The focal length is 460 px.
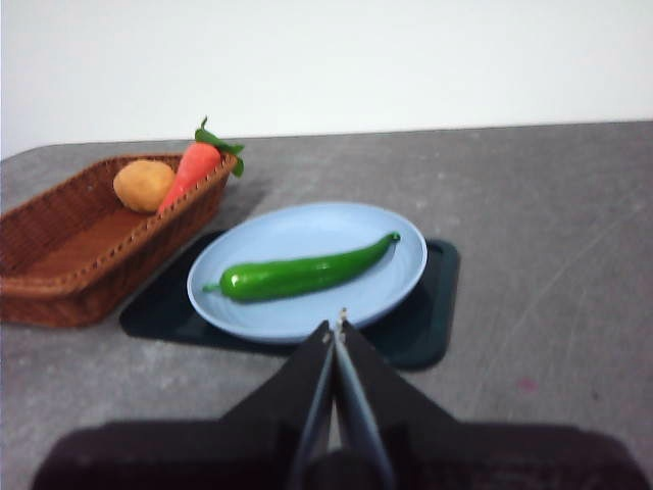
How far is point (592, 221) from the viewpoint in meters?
0.43

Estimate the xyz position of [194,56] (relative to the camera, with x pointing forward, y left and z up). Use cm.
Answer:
(76.9, 23.3, 31.1)

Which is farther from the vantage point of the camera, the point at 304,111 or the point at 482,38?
the point at 304,111

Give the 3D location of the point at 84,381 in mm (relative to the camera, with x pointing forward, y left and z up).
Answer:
(334, 181, -100)

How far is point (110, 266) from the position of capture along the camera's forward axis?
1.174ft

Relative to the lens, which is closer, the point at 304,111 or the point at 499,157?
the point at 499,157

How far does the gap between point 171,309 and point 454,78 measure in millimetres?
527

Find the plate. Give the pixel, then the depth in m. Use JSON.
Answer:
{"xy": [297, 230], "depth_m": 0.456}

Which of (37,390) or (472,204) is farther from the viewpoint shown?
(472,204)

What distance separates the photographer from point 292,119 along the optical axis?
78.5 cm

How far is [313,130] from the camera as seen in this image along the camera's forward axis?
78.4 centimetres

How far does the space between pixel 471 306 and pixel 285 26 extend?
552mm

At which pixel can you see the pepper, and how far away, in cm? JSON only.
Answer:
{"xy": [307, 272], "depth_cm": 36.8}

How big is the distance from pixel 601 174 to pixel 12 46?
0.98 m

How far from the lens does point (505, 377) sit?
291 mm

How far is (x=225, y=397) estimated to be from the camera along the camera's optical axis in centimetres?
30.5

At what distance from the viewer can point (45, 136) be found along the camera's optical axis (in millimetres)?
926

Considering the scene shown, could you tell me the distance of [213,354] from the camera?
13.50 inches
